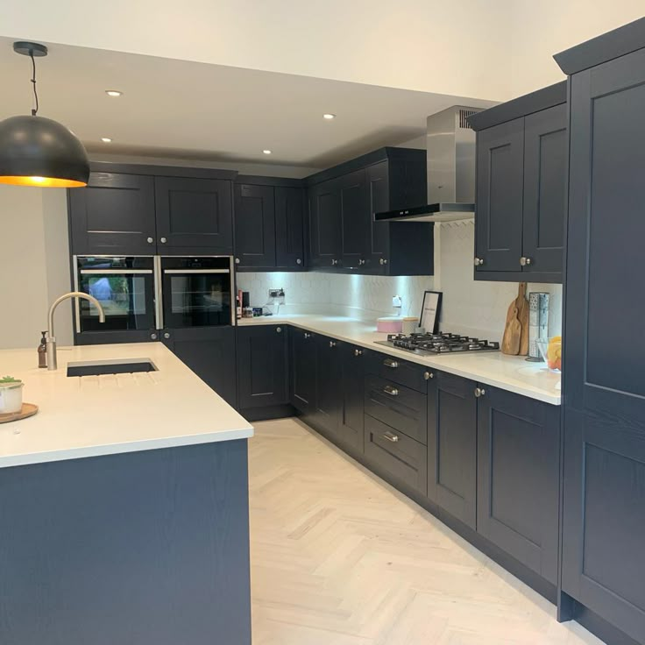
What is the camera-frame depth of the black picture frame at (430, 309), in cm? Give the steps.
Opposite edges: (432, 290), (428, 333)
Real size parallel to the image plane ≈ 31.1 cm
Apparent size = √((432 − 428)² + (333 − 290)²) = 43 px
Focal length ≈ 580 px
Distance from the camera = focal length × real size / apparent size = 580 × 31.1 / 43 = 419.5 cm
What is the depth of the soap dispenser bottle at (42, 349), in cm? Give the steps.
Opposite edges: (41, 331), (42, 368)
Real size parallel to the image plane ≈ 19.2 cm
Apparent size = √((42 − 41)² + (368 − 331)²) = 37 px
Distance from the camera = focal length × real size / apparent size = 580 × 19.2 / 37 = 301.0 cm
